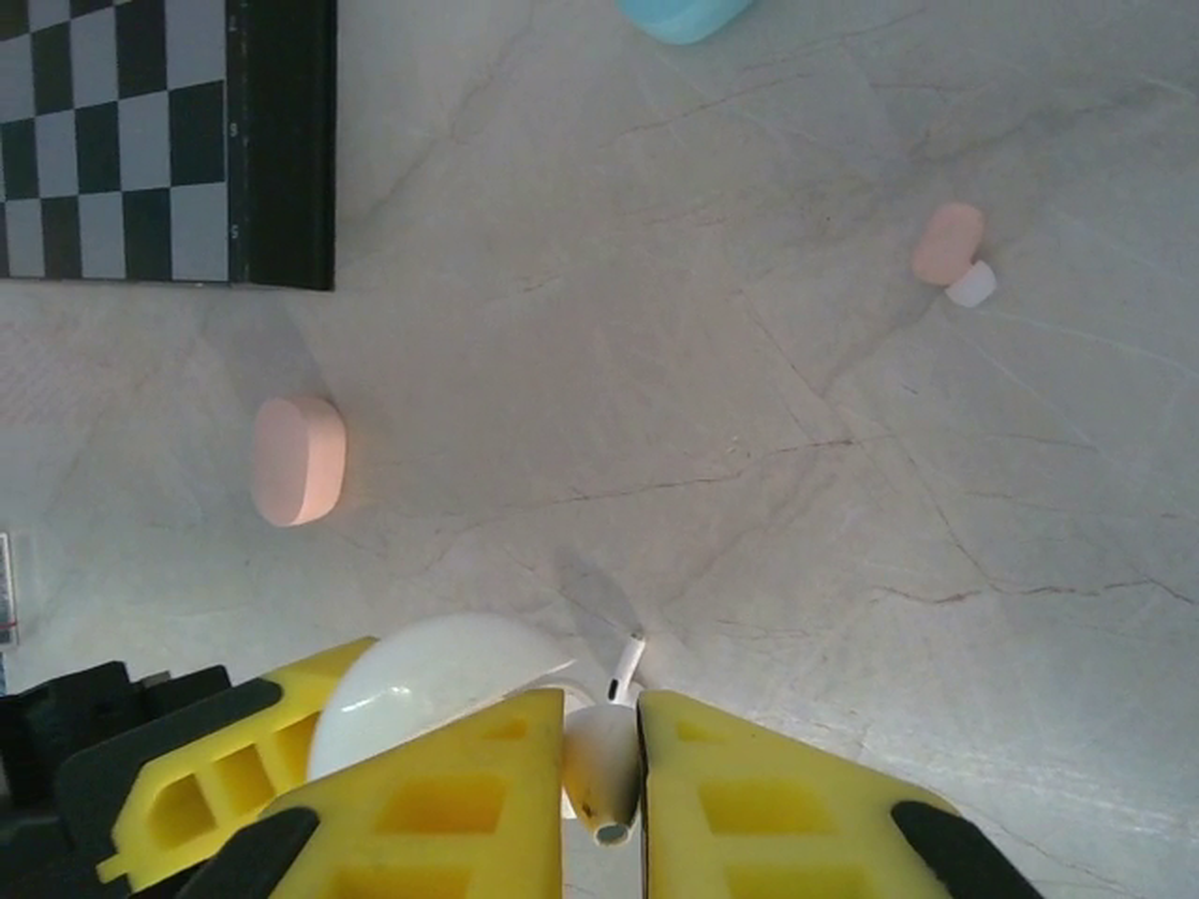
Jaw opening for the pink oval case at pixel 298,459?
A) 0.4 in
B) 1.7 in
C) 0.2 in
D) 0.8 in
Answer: B)
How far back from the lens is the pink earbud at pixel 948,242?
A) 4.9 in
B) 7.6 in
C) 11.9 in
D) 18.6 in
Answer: B)
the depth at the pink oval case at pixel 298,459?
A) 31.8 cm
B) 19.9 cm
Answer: A)
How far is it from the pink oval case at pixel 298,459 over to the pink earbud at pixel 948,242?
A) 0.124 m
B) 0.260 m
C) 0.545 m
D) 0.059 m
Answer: B)
